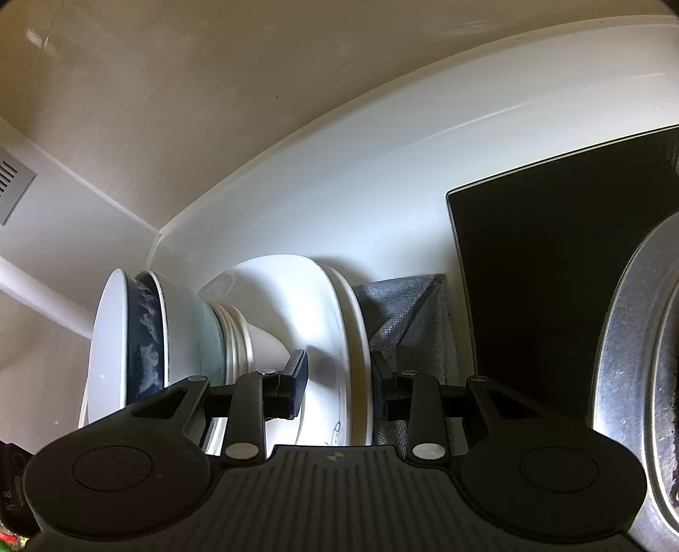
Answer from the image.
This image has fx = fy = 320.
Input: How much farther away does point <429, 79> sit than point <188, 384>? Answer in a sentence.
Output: The depth gap between point <188, 384> and the farther point <429, 79> is 109 mm.
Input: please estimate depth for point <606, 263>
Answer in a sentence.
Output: By my estimate, point <606, 263> is 109 mm from the camera.
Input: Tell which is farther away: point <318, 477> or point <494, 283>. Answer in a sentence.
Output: Of the two, point <318, 477> and point <494, 283>, the farther is point <494, 283>.
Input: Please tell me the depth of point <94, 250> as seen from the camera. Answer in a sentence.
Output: The picture puts point <94, 250> at a depth of 313 mm.
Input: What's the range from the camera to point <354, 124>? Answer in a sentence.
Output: The depth of point <354, 124> is 235 mm.
